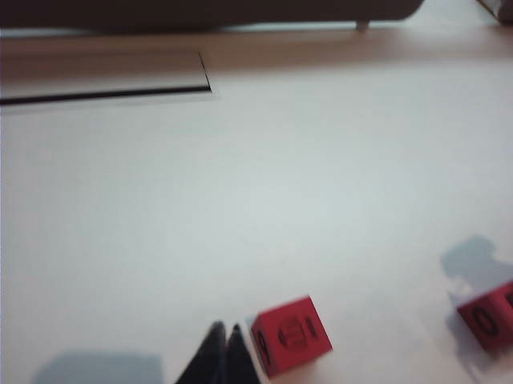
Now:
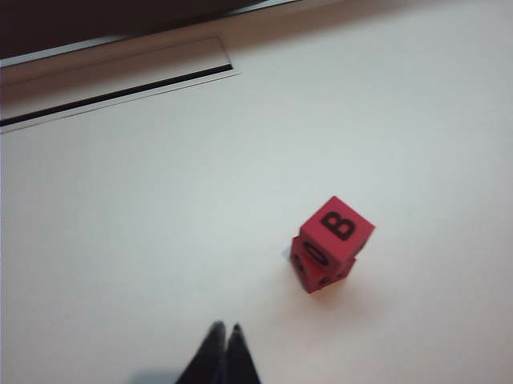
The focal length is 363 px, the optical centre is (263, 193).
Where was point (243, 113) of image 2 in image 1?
[217, 143]
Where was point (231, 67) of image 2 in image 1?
[210, 89]
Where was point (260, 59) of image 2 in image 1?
[243, 86]
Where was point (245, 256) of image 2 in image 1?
[197, 323]
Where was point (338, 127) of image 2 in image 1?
[320, 175]
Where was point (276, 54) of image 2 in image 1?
[261, 82]
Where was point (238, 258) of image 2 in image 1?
[188, 325]
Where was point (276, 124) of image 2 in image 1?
[253, 162]
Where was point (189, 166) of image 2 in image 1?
[145, 198]
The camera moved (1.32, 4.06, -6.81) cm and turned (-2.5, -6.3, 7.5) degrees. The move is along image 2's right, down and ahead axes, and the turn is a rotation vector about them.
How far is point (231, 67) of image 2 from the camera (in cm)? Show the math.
Match in image 1: (210, 89)
Lens distortion: small
With the camera's turn undone = (210, 89) rotated by (2.5, 6.3, -7.5) degrees = (236, 78)
Shift in y = 78 - 67 = 11 px
Pixels from centre = 78 - 193 = -115 px
Depth = (focal length * move down - pixels from centre * move ahead) / shift = (363 * 4.06 - (-115) * (-6.81)) / 11 = (1473.78 - 783.15) / 11 = 690.63 / 11 = 62.8 cm
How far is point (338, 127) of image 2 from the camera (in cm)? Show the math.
Match in image 1: (320, 175)
Lens distortion: small
With the camera's turn undone = (320, 175) rotated by (2.5, 6.3, -7.5) degrees = (358, 148)
Shift in y = 148 - 127 = 21 px
Pixels from centre = 148 - 193 = -45 px
Depth = (focal length * move down - pixels from centre * move ahead) / shift = (363 * 4.06 - (-45) * (-6.81)) / 21 = (1473.78 - 306.45) / 21 = 1167.33 / 21 = 55.6 cm
